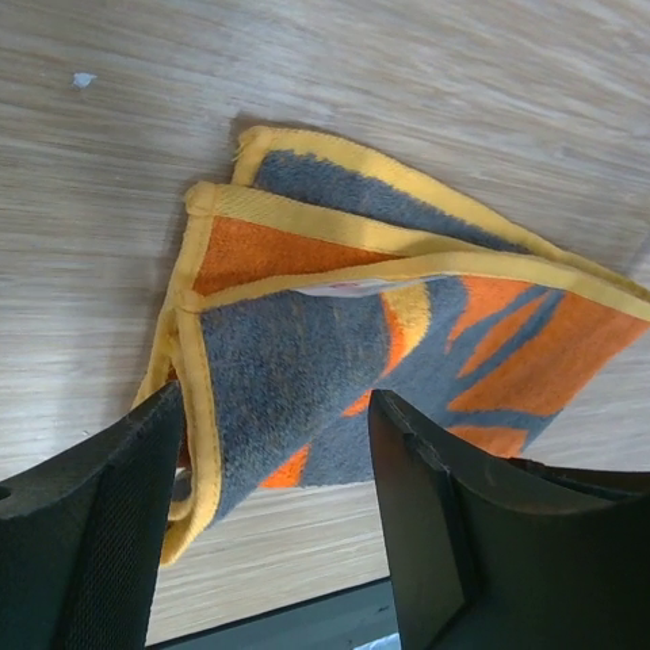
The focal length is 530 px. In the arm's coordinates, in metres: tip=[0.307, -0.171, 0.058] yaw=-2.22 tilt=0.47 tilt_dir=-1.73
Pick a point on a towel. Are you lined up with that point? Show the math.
Towel: at (339, 276)
Going straight down, the gripper lands at: (256, 357)
Error right in the image ≈ 0.033 m
Error up in the image ≈ 0.014 m
Image right, in the arm's axes = (cos(yaw), sin(yaw)) = (cos(-2.22), sin(-2.22)) = (-0.605, -0.797)
Image up, in the arm's axes = (-sin(yaw), cos(yaw)) = (0.797, -0.605)
Move = error right × image right + error up × image up = 0.033 × (-0.605, -0.797) + 0.014 × (0.797, -0.605) = (-0.009, -0.035) m
New position = tip + move = (0.307, -0.171) + (-0.009, -0.035) = (0.298, -0.206) m
Distance to move = √((-0.009)² + (-0.035)²) = 0.036 m
Lined up (within 0.02 m)? 0.036 ≥ 0.02, so no
